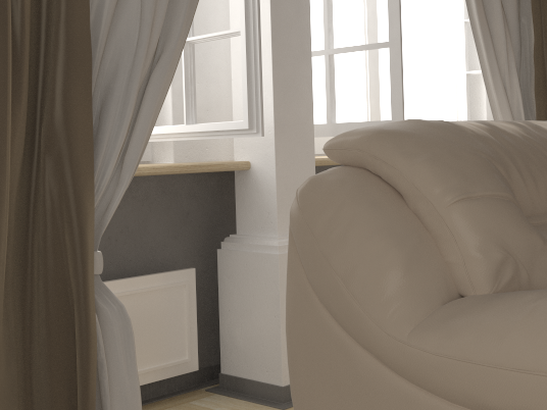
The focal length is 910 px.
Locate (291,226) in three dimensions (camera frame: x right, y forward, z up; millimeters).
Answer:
(40, 2007, -48)

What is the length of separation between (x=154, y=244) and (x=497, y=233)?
62.4 inches

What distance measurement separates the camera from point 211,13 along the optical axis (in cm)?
330

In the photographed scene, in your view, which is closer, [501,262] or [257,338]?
[501,262]

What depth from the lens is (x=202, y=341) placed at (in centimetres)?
330

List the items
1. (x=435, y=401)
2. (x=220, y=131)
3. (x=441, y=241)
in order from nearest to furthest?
1. (x=435, y=401)
2. (x=441, y=241)
3. (x=220, y=131)

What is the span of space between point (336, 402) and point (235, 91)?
1.52 m

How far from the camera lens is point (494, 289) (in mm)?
1787

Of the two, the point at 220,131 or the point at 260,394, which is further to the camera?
the point at 260,394

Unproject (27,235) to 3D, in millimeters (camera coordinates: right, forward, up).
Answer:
(-545, 2025, -65)

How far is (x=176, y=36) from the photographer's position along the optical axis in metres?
2.25

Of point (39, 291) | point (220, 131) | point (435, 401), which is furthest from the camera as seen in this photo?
point (220, 131)

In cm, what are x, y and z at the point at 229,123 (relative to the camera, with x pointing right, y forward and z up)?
(-13, 274, 25)

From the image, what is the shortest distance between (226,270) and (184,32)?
1.11m

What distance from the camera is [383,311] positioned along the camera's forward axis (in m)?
1.77

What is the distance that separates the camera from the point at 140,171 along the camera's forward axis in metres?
2.78

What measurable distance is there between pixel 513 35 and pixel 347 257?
1951 mm

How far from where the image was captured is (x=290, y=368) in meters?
1.98

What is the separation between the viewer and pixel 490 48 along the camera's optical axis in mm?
3325

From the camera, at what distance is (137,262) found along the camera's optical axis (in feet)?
10.1

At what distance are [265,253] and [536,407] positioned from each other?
157cm

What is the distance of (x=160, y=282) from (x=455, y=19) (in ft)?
7.97

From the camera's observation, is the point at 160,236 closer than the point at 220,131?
No
